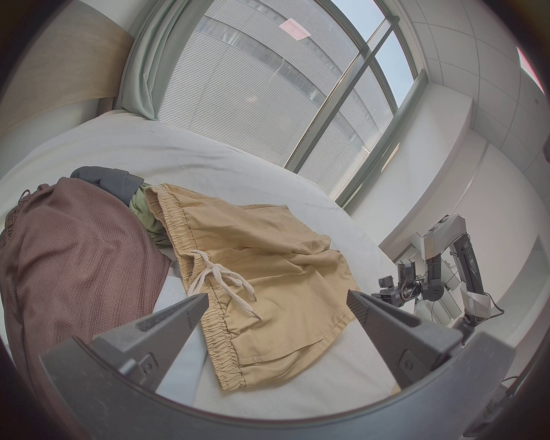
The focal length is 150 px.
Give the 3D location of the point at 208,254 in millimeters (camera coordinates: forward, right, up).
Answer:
(195, -94, -48)

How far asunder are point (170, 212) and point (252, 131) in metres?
1.24

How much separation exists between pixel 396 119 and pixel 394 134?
9.03 inches

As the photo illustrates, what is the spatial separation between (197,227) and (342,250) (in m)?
0.55

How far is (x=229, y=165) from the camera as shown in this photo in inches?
26.03

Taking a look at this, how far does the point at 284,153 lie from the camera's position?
1.45 meters

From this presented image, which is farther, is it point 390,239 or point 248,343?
point 390,239

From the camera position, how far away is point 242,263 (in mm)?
241

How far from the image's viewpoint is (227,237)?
224 millimetres

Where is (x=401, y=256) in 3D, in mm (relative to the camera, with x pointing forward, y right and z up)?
(1877, 2011, -575)

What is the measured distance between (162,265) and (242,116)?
4.162ft

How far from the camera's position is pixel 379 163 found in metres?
1.69

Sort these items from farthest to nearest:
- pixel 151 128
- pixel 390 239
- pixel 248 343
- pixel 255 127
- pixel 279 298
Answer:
pixel 390 239, pixel 255 127, pixel 151 128, pixel 279 298, pixel 248 343

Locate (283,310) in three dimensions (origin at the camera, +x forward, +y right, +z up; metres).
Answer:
(0.235, 0.014, -0.157)

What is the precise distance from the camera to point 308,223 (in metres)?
0.59

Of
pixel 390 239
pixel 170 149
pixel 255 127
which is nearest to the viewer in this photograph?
pixel 170 149

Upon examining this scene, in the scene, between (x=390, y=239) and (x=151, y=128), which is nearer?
(x=151, y=128)

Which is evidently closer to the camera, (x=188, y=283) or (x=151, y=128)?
(x=188, y=283)

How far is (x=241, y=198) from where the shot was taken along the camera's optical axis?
1.537ft

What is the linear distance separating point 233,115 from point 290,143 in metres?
0.62

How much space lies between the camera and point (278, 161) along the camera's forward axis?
1476 millimetres

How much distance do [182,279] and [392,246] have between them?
2784mm

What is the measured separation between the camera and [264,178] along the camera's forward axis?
765 mm
